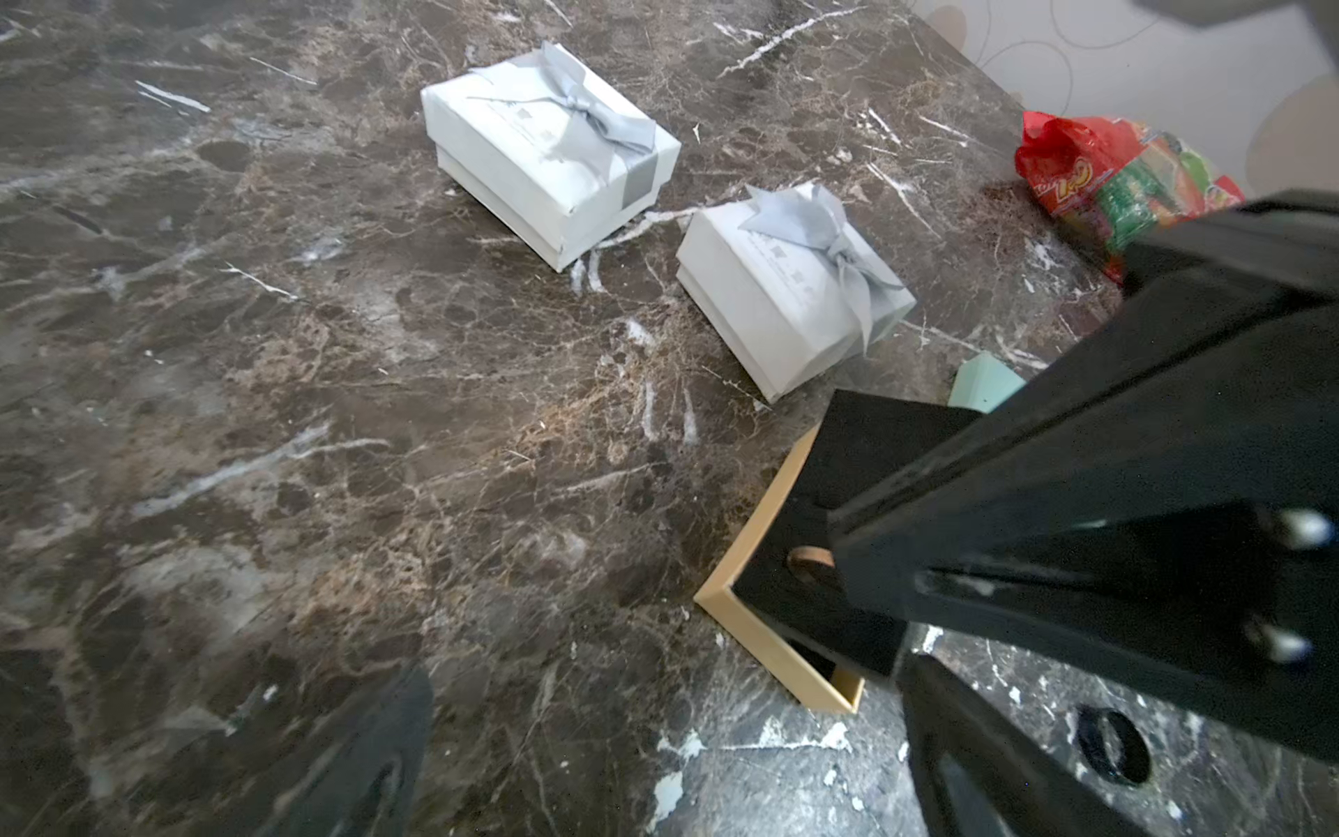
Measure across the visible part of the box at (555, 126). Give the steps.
Real size ≈ 7.3 cm
Endpoints: (485, 205), (599, 78)
Size in the image = sqrt((599 - 485)^2 + (205 - 78)^2) = 171 px
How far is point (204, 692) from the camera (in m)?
0.112
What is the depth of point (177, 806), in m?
0.103
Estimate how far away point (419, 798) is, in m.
0.115
